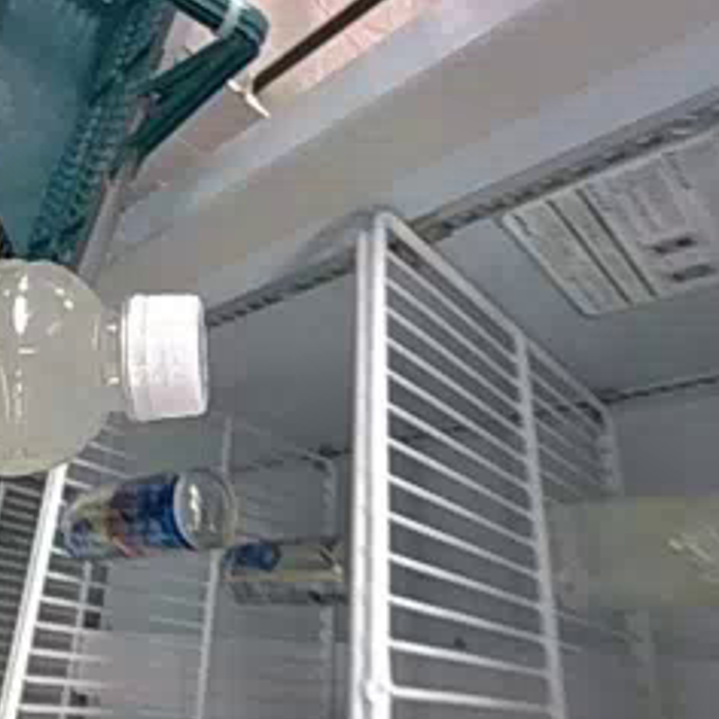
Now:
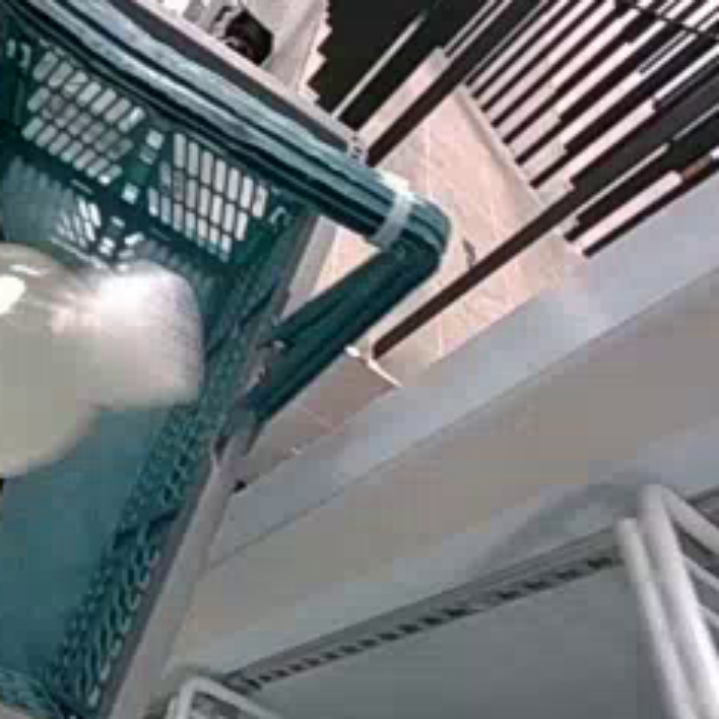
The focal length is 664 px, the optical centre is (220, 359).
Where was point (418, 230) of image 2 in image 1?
[245, 28]
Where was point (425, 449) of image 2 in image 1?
[247, 184]
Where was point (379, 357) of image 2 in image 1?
[258, 91]
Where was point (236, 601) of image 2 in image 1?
[118, 296]
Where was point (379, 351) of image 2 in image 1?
[259, 84]
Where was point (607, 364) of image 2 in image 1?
[359, 131]
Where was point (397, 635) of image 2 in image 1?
[232, 317]
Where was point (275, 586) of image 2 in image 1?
[147, 283]
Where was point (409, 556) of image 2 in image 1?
[239, 260]
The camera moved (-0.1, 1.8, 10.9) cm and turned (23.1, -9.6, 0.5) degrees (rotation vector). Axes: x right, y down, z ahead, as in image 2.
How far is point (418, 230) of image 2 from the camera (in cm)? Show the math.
Same point in image 1: (245, 28)
Lens distortion: small
Corrected for the turn = (245, 28) rotated by (-23.1, 9.6, -0.5) degrees = (349, 316)
Shift in y = 316 - 230 = 86 px
Pixels from centre = 316 - 359 = -43 px
Depth = (focal length * move down - pixels from centre * move ahead) / shift = (664 * 1.8 - (-43) * 10.9) / 86 = (1195.2 - (-468.7)) / 86 = 1663.9 / 86 = 19.3 cm
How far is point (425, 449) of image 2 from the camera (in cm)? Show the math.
Same point in image 1: (247, 184)
Lens distortion: small
Corrected for the turn = (247, 184) rotated by (-23.1, 9.6, -0.5) degrees = (359, 455)
Shift in x = 359 - 425 = -66 px
Pixels from centre = 359 - 220 = 139 px
Depth = (focal length * move right - pixels from centre * move ahead) / shift = (664 * (-0.1) - 139 * 10.9) / (-66) = (-66.4 - 1515.1) / (-66) = -1581.5 / (-66) = 24.0 cm
